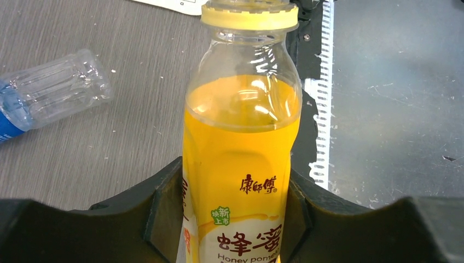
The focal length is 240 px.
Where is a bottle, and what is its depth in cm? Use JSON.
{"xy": [244, 96], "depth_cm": 7.4}
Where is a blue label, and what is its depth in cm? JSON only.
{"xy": [10, 131], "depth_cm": 23.7}
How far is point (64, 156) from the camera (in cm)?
28.2
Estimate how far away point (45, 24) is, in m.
0.30
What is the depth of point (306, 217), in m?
0.07
